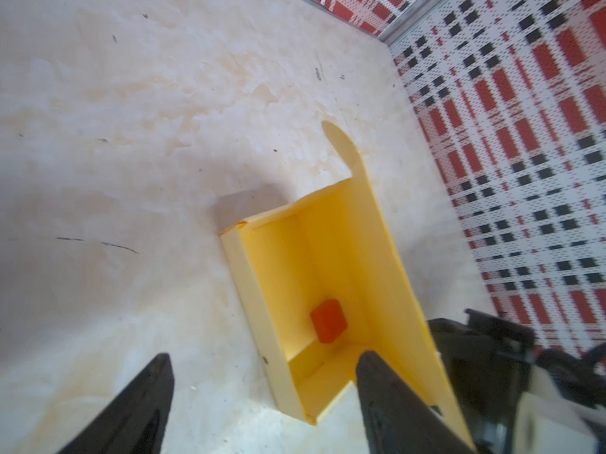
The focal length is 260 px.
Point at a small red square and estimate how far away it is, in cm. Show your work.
Location: (328, 320)
Edge pixels: (313, 326), (344, 315)
Size in the image = √((344 − 313)² + (326 − 315)²) = 33 px
Real size ≈ 3.6 cm
Depth = focal length × real size / size in the image = 260 × 3.6 / 33 = 28.4 cm
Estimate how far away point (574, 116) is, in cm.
51.8
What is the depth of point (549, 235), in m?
0.573
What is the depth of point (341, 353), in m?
0.268
